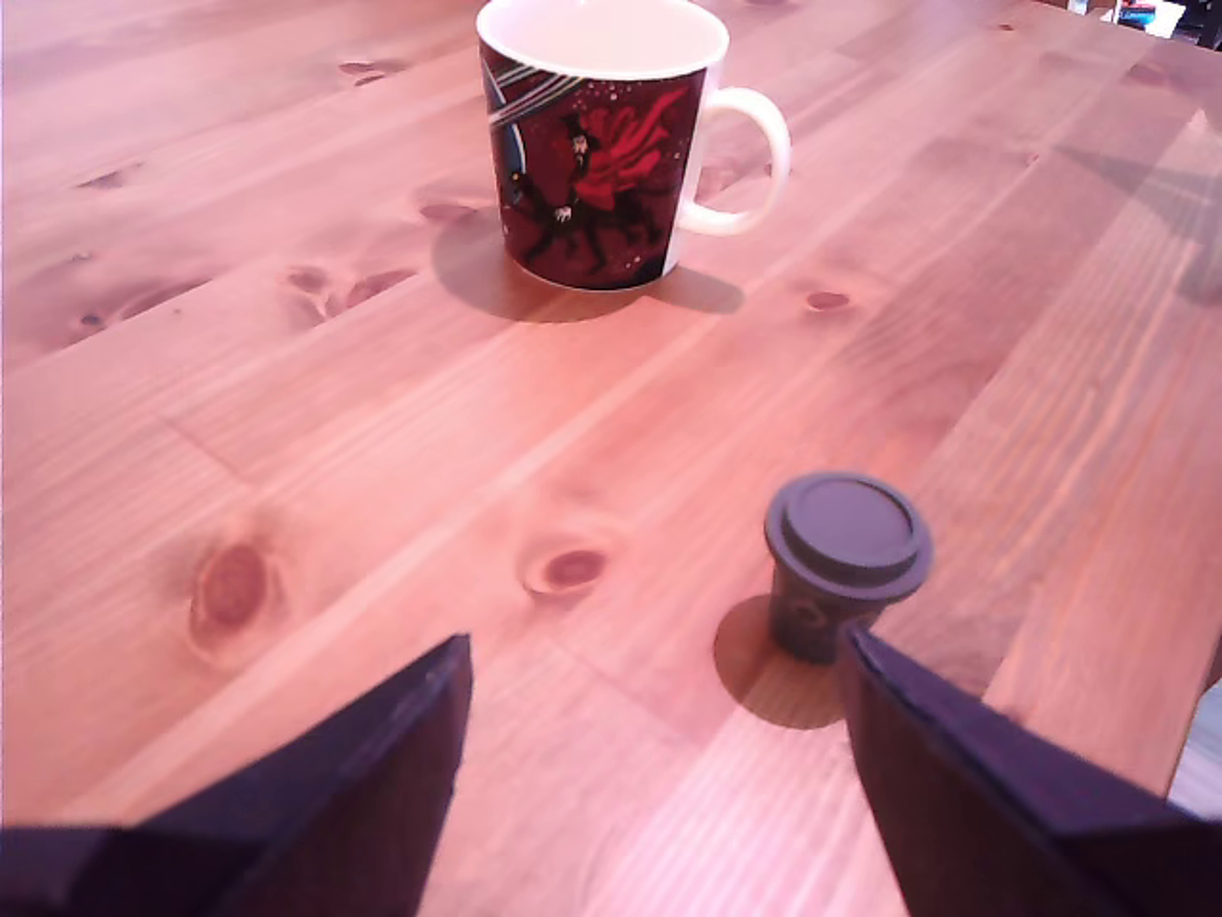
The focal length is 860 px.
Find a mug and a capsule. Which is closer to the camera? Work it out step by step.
Mug: at (602, 142), depth ~ 27.0 cm
Capsule: at (844, 566), depth ~ 17.9 cm
Depths: 17.9 < 27.0
Closer: capsule
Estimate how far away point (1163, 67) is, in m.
0.52
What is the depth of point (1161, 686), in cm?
21.2
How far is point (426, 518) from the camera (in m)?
0.23
